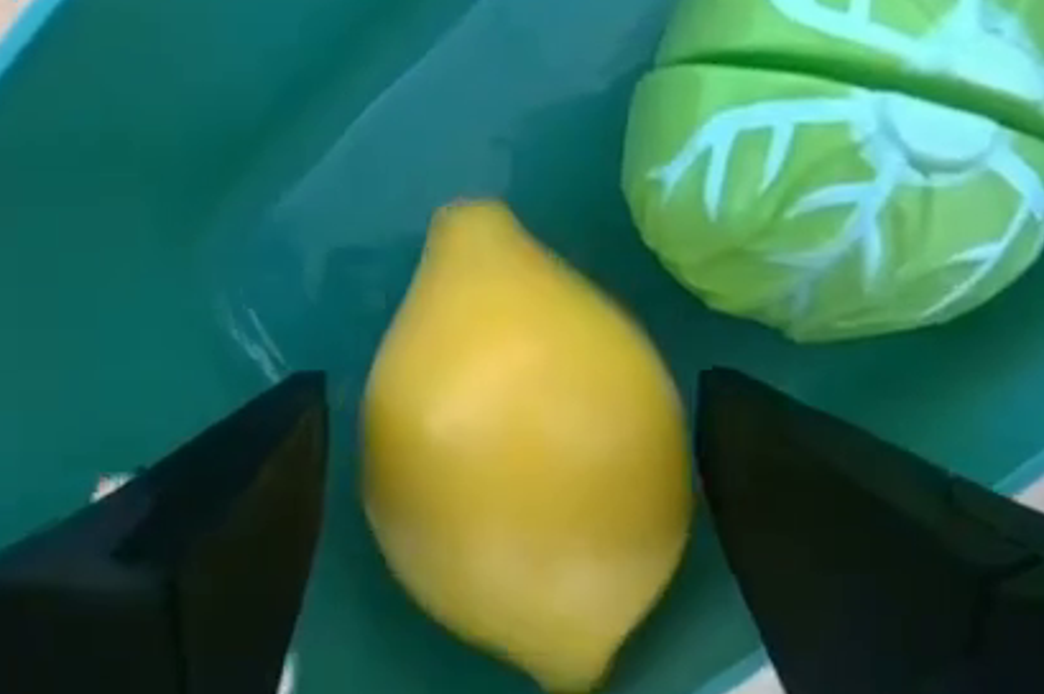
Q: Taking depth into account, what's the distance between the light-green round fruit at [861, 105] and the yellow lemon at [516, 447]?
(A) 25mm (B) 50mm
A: B
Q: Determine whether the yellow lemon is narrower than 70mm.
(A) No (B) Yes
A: B
